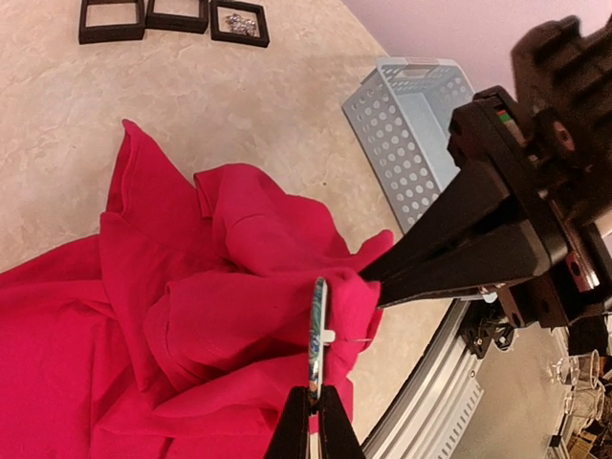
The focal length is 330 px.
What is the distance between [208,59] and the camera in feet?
1.036

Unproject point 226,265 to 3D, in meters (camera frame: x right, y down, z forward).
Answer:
(-0.064, 0.031, 0.264)

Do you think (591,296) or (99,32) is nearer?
(591,296)

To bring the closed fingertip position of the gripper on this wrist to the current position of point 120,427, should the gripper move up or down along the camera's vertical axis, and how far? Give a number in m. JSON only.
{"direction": "down", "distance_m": 0.084}

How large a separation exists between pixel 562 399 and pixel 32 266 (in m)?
0.979

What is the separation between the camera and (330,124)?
37.6 cm

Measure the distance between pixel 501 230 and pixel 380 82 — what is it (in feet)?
0.898

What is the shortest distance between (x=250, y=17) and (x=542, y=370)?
2.623 feet

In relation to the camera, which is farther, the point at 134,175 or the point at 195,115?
the point at 195,115

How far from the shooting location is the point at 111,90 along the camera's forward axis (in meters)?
0.256

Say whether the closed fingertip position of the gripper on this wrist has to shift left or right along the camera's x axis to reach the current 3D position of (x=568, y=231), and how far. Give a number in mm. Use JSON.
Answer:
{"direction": "right", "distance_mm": 97}

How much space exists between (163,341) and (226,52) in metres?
0.301

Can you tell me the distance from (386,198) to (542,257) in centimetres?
30.2

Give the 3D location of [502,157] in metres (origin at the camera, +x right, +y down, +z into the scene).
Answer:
(0.073, -0.026, 0.107)

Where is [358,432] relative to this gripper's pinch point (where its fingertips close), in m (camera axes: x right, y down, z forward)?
(0.054, 0.159, 0.205)

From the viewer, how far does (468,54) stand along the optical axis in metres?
0.449

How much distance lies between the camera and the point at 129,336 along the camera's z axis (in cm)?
19.9

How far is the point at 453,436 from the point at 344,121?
43.7 centimetres

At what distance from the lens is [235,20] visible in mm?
342

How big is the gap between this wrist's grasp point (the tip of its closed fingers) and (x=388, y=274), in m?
0.053

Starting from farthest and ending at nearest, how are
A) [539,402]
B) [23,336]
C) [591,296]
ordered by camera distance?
[539,402] > [23,336] > [591,296]

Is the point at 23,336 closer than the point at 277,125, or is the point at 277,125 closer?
the point at 23,336

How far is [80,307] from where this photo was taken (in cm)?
20.2

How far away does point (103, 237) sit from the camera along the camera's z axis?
209mm

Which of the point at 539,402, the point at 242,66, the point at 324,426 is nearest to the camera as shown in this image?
the point at 324,426

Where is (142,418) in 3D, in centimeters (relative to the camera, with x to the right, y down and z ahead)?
(-11.4, 13.4, 18.9)

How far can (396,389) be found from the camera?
13.11 inches
